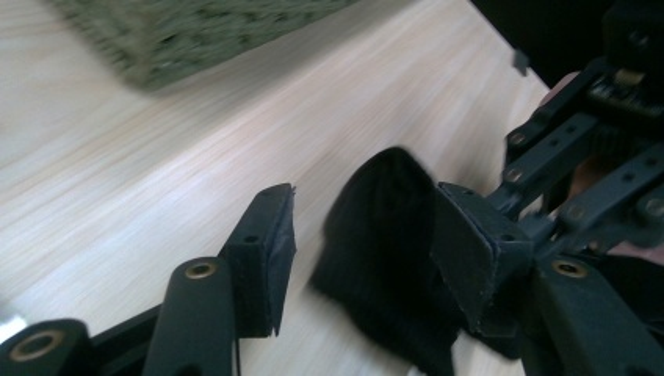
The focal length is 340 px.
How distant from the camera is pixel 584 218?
0.118m

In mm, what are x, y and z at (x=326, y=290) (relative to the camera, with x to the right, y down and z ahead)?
(-3, 42, 141)

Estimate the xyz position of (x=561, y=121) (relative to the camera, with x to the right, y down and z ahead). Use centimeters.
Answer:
(10.4, -3.0, 15.3)

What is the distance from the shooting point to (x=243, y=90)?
164 millimetres

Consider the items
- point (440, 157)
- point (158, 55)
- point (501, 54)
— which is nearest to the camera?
point (158, 55)

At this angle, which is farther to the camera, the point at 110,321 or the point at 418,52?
the point at 418,52

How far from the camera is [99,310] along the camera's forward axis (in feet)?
0.331

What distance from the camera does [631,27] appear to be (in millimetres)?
126

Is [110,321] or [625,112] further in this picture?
[625,112]

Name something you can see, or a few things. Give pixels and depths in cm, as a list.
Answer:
- cloth (384, 242): 15.5 cm

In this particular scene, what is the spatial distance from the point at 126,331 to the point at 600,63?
7.97 inches

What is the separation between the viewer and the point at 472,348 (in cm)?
16.8

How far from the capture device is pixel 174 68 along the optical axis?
13.8cm

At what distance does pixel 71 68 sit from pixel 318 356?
0.471 ft

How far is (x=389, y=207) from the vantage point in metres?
0.163

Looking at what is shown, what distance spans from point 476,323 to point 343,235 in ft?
0.266

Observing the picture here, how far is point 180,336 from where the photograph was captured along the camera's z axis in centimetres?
5.1

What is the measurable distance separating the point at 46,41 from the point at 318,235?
12.9cm
